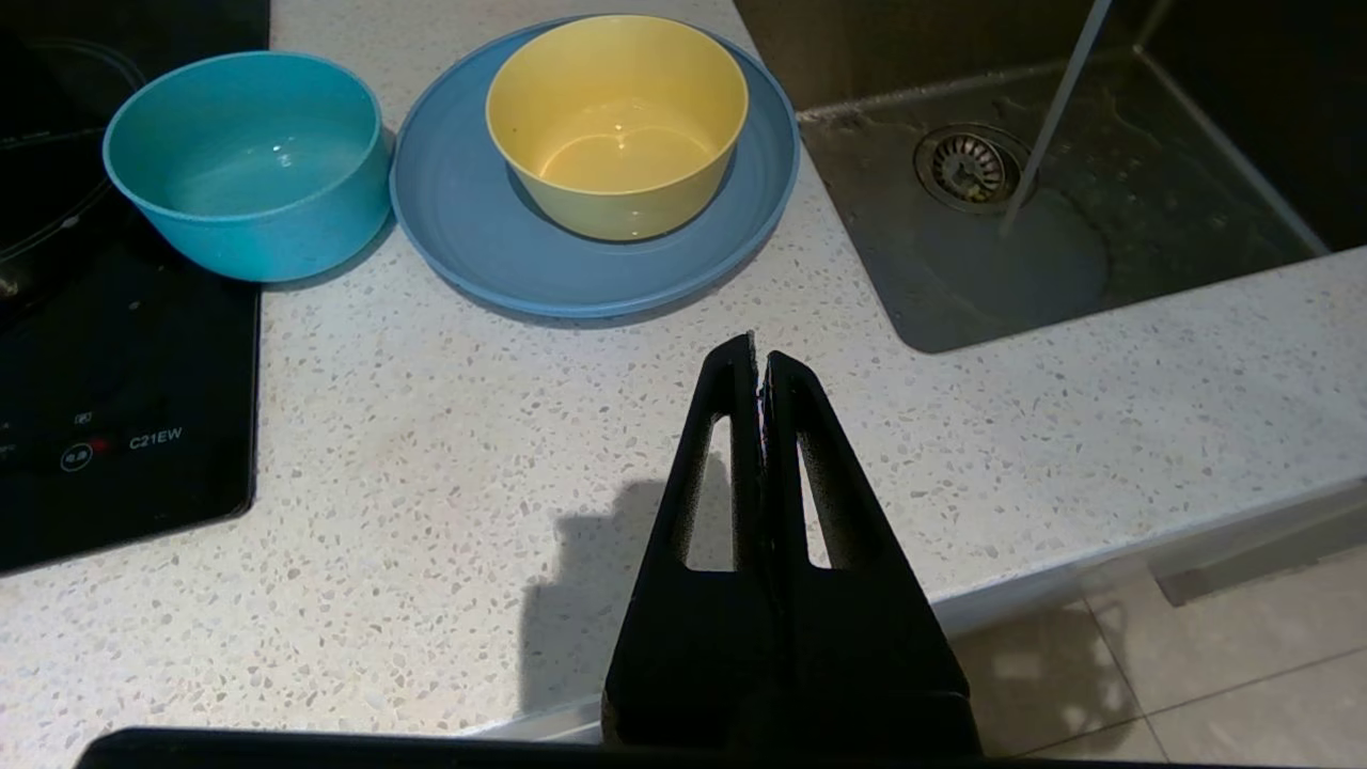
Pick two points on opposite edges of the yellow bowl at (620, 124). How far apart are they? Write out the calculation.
Actual size ≈ 11.6 cm
Opposite edges: (496, 74), (725, 166)
Size in pixels = √((725 − 496)² + (166 − 74)²) = 247 px
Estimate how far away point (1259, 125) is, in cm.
62.0
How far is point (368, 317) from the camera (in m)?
0.324
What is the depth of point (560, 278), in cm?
32.3
